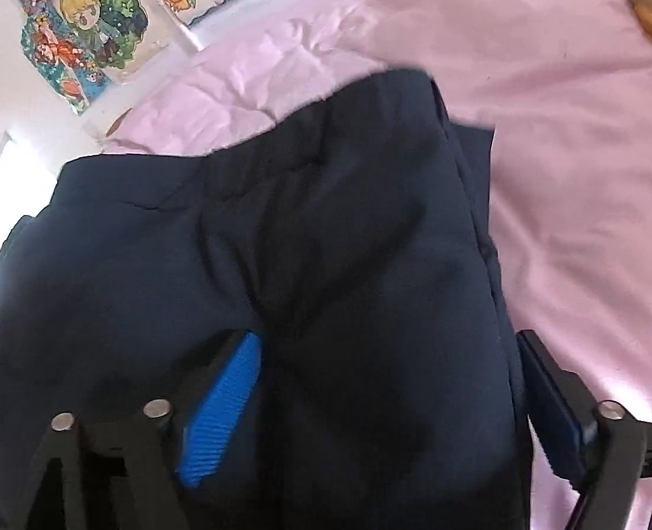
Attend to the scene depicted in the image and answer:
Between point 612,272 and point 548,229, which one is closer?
point 612,272

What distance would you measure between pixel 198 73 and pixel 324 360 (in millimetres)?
662

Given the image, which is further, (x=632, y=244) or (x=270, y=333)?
(x=632, y=244)

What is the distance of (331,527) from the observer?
0.232ft

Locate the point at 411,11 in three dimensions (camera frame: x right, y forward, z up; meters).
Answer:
(0.097, 0.369, 0.318)

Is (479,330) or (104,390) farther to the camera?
(104,390)

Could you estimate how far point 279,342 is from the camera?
0.11 meters

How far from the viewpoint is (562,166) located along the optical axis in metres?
0.19

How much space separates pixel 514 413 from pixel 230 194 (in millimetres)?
135

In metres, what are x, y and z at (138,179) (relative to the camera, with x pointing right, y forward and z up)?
(-0.108, 0.183, 0.045)

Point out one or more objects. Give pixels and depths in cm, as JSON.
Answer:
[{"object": "pink bed sheet", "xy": [615, 192], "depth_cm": 15.9}, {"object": "dark navy padded jacket", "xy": [319, 221], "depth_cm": 11.6}]

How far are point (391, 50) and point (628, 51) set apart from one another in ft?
0.87

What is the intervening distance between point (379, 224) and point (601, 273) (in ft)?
0.44

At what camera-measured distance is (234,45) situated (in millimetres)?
573

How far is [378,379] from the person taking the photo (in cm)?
8.2

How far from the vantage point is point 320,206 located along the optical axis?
11.9 centimetres

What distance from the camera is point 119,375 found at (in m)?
0.10

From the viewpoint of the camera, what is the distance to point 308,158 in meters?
0.14
